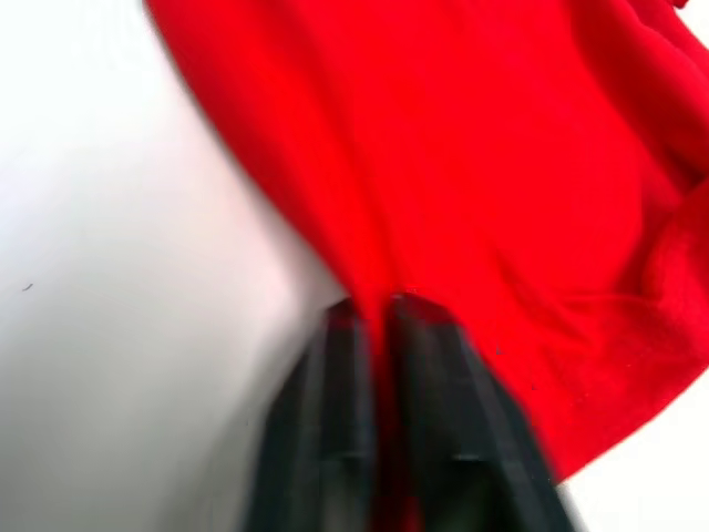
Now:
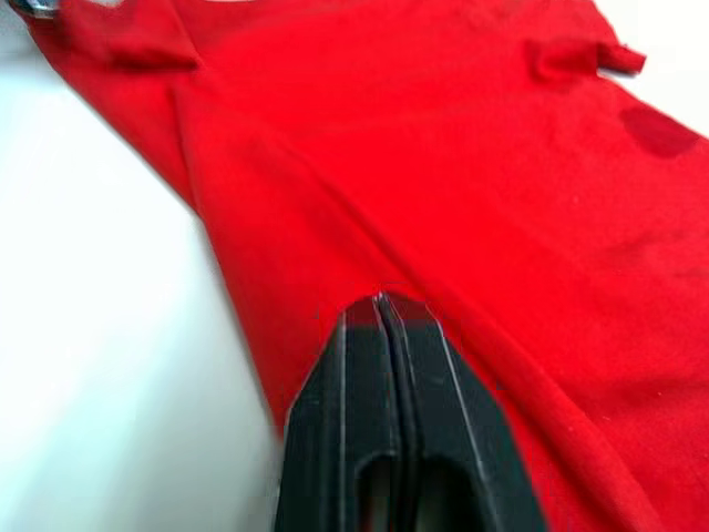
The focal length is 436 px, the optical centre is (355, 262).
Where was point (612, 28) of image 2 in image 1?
out of view
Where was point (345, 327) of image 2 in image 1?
on the gripper
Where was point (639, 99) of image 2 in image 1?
out of view
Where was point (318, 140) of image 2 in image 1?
out of view
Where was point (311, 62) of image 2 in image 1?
out of view
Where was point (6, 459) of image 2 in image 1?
out of view
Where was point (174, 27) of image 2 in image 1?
out of view
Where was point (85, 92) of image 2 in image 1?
out of view
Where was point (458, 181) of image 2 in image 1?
out of view
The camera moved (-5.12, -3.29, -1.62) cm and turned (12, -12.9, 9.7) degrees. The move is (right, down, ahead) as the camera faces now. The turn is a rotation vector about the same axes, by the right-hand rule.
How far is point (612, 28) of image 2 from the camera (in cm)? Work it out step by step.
Same point in image 1: out of view, so can't triangulate
Depth ≈ 28.1 cm
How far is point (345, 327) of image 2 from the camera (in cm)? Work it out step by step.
Same point in image 1: it moves with the camera, so can't triangulate
Depth ≈ 7.4 cm
